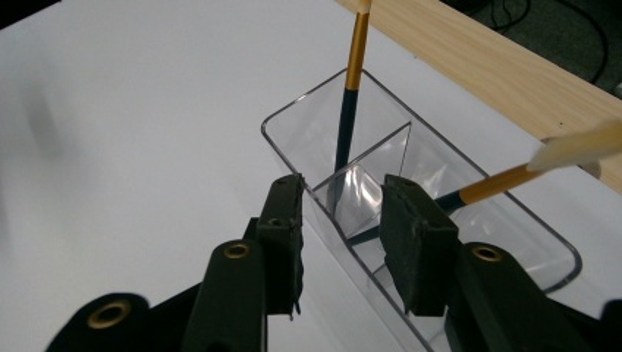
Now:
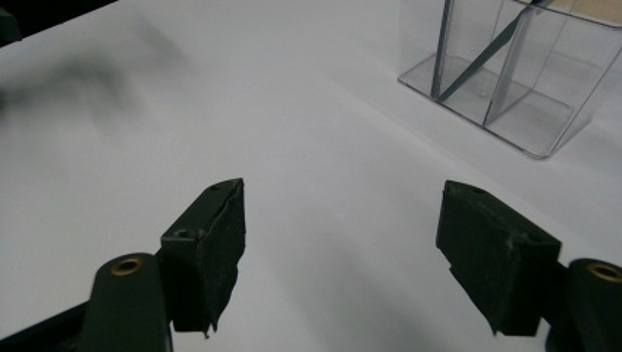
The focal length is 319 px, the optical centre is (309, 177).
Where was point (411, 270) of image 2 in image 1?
out of view
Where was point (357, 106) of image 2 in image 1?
hidden
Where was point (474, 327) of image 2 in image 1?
out of view
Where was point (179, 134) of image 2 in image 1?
[70, 254]
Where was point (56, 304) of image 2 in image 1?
out of view
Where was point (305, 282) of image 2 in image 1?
out of view
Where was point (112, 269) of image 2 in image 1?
on the gripper
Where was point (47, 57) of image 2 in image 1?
out of view
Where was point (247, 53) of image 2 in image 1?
[154, 137]
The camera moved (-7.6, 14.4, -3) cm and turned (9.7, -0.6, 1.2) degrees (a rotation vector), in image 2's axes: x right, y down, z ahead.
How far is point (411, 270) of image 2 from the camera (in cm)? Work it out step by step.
In image 1: out of view, so can't triangulate
Depth ≈ 16.9 cm
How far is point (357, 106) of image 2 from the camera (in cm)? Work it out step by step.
In image 1: hidden, so can't triangulate
Depth ≈ 25.0 cm
